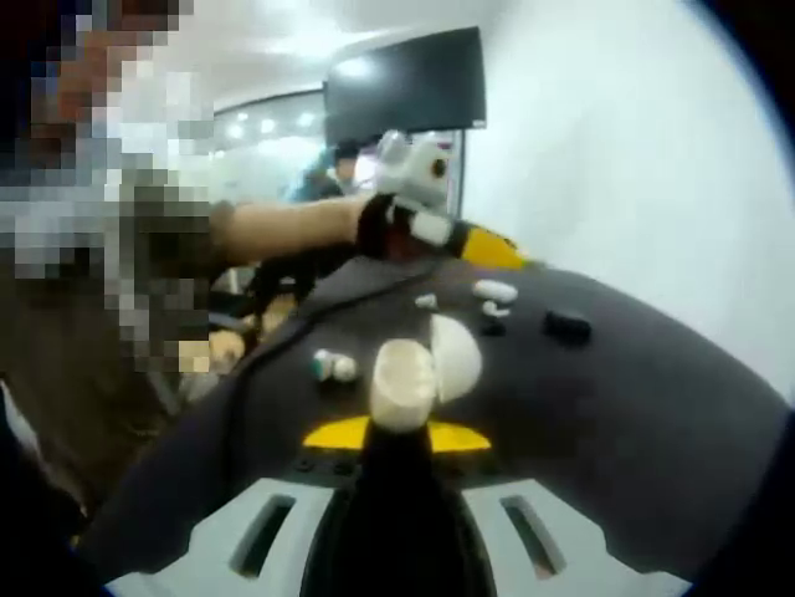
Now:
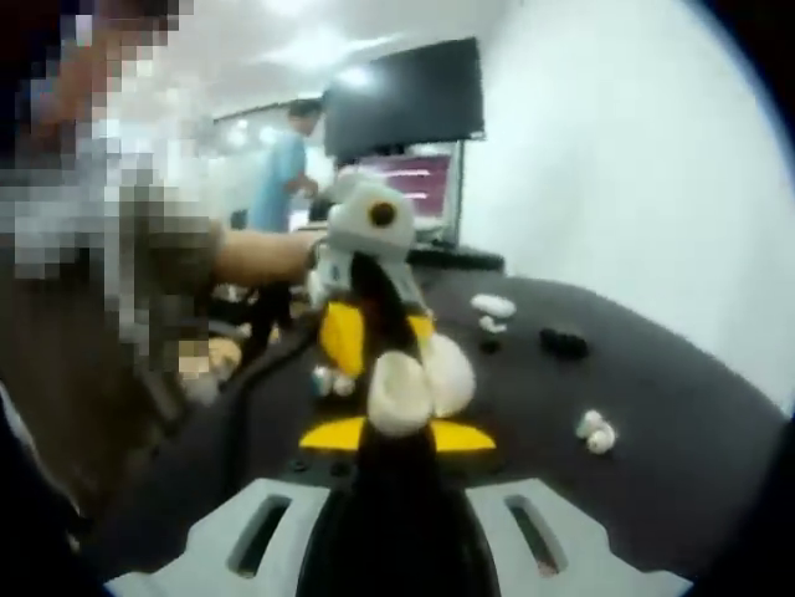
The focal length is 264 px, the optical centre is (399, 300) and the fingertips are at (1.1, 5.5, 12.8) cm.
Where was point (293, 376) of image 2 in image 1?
[293, 360]
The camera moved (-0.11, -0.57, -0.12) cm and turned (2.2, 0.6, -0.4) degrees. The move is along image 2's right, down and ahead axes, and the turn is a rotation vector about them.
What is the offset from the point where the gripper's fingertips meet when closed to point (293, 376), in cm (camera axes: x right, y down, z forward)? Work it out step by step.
Same point in image 1: (293, 360)
Lens distortion: small
Without the rotation = (293, 360) rotated by (-2.2, -0.6, 0.4) degrees = (288, 370)
Shift in y = 370 - 376 = -6 px, too small to triangulate
Depth ~ 17.8 cm
Right of the camera ~ -7.8 cm
Down from the camera ~ 5.6 cm
Offset = (right, down, depth) - fingertips = (-7.8, 5.6, 17.8) - (1.1, 5.5, 12.8) = (-8.9, 0.1, 5.0) cm
Between the fingers? no
